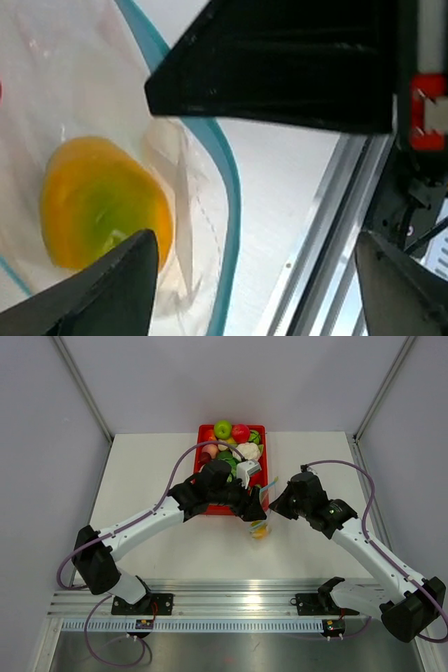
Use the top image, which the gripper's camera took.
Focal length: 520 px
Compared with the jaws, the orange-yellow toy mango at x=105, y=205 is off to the left.
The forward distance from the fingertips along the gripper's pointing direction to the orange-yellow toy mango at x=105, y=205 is 66 mm.
